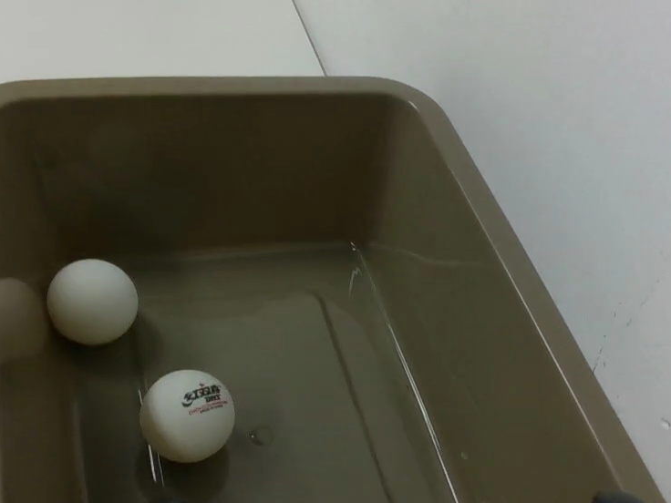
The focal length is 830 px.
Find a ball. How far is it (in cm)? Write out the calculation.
Location: (188, 404)
Opposite edges: (140, 416), (234, 416)
Apparent size = 234 - 140 = 94 px
Actual size: about 3.9 cm
Depth = focal length * actual size / apparent size = 830 * 3.9 / 94 = 34.4 cm
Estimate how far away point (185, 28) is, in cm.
57.7
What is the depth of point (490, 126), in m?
0.38
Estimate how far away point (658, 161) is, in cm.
27.6
